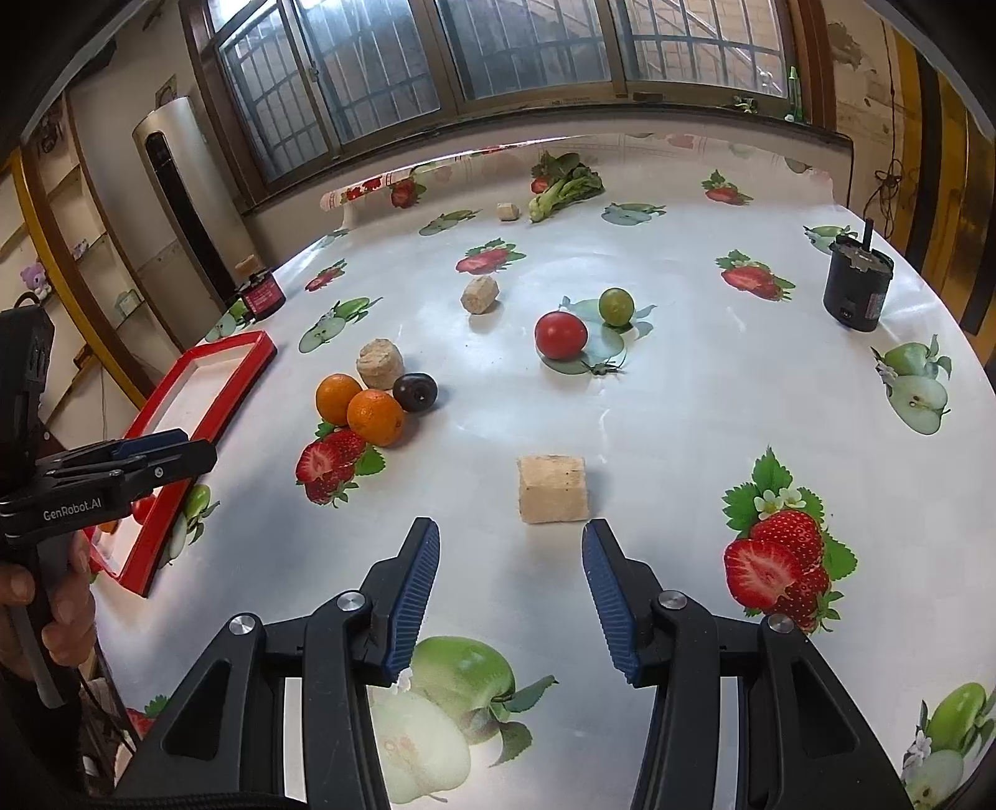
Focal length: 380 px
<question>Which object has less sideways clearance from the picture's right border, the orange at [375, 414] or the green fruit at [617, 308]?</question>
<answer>the green fruit</answer>
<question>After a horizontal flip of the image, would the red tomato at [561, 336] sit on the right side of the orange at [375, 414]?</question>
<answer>no</answer>
